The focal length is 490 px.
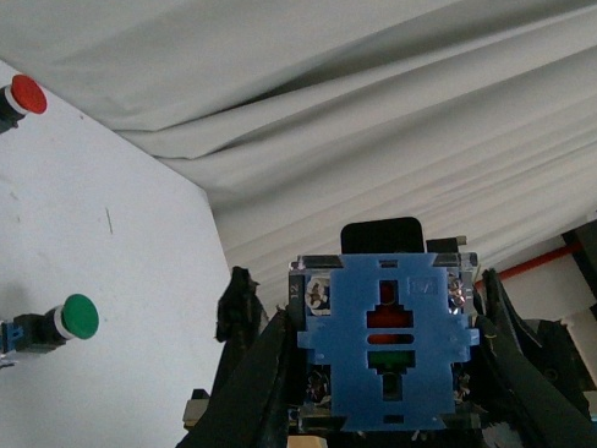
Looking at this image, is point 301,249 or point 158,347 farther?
point 301,249

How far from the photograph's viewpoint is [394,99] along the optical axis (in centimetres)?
79.6

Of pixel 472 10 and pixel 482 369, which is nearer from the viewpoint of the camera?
pixel 482 369

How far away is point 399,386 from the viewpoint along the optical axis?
82mm

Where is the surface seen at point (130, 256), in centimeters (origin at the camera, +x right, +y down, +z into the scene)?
(-21.8, 4.2, 65.1)

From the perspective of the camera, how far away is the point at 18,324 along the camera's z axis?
1.320 ft

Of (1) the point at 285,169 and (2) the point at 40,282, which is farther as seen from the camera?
(1) the point at 285,169

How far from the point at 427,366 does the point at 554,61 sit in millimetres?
948

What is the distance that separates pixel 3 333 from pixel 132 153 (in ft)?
1.33

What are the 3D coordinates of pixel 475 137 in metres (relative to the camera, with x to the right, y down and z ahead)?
(0.355, -0.173, 0.952)

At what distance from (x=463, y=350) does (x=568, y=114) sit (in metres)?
1.14

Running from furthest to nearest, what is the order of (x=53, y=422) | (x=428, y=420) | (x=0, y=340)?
(x=53, y=422), (x=0, y=340), (x=428, y=420)

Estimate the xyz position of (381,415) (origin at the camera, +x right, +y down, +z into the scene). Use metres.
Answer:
(0.014, 0.032, 0.080)

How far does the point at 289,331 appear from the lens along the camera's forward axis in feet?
0.30

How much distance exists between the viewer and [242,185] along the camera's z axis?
37.91 inches

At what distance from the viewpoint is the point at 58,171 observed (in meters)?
0.57

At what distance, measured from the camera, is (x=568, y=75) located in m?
0.88

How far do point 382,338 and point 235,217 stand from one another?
0.97 m

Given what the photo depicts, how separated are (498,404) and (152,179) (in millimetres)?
768

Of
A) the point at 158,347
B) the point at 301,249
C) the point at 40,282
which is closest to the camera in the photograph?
the point at 40,282

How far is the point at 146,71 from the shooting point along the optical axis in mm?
608

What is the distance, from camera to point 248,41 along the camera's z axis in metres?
0.60

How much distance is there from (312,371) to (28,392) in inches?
16.47
